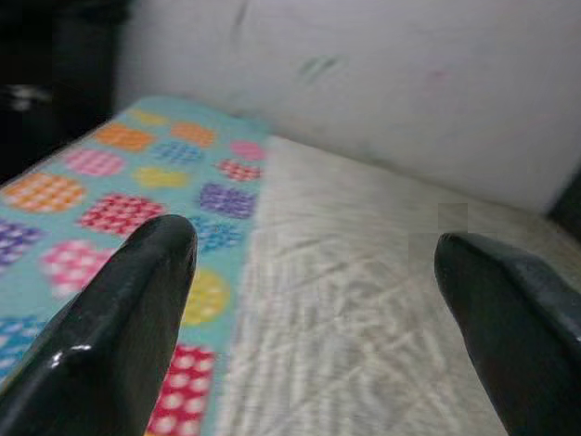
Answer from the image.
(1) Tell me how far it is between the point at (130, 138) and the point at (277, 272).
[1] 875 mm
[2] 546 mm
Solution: [2] 546 mm
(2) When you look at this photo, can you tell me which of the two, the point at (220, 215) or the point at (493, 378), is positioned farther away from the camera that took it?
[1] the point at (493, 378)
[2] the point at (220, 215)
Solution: [2] the point at (220, 215)
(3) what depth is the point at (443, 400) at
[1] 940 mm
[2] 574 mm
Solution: [2] 574 mm
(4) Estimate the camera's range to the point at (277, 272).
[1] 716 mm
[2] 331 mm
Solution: [1] 716 mm
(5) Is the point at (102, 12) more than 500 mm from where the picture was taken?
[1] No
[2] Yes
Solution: [2] Yes
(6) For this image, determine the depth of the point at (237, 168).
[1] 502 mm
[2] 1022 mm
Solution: [2] 1022 mm
